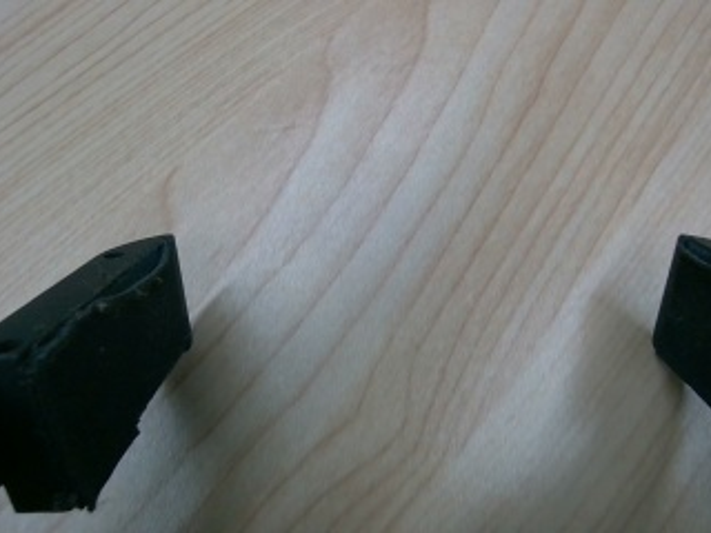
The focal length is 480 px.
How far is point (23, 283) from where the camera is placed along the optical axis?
0.104m

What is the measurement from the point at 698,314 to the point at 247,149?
0.314 feet

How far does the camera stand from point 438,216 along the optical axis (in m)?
0.104

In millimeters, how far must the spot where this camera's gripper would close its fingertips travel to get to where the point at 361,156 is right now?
32

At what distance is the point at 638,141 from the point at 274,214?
86 millimetres

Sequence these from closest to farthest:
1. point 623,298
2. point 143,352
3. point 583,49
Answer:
point 143,352
point 623,298
point 583,49

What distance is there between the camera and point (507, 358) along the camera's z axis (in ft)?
0.301

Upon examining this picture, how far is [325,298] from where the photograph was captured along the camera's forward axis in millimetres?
99

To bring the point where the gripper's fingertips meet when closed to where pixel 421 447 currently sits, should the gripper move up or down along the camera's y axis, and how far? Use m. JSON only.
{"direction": "down", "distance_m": 0.031}

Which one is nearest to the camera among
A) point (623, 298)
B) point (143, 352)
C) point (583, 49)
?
point (143, 352)

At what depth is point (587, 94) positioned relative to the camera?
0.115 m

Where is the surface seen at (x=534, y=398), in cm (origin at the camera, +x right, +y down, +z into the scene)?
(3.4, 2.5, 8.9)

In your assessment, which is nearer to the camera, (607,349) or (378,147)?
(607,349)

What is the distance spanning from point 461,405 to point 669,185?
69 mm

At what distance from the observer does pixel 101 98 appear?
0.401ft

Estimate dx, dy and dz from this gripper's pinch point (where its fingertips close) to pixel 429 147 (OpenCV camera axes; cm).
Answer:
(0.0, -3.0, 0.1)

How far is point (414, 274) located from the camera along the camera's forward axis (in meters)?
0.100

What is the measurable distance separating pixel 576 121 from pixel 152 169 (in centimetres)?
10.0

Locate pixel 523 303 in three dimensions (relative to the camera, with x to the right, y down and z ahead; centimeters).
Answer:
(3.4, 0.7, 9.6)

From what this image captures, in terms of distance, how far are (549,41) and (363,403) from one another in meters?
0.103

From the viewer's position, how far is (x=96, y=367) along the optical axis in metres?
0.064

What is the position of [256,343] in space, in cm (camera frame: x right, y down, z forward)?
(-1.9, 1.5, 9.6)

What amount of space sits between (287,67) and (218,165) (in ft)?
0.106

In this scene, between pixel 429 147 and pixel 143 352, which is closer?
pixel 143 352

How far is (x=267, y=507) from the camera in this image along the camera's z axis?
8.5cm

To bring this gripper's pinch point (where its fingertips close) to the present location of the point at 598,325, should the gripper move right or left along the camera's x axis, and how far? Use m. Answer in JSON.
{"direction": "right", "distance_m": 0.031}

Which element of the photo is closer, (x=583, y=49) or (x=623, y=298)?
(x=623, y=298)
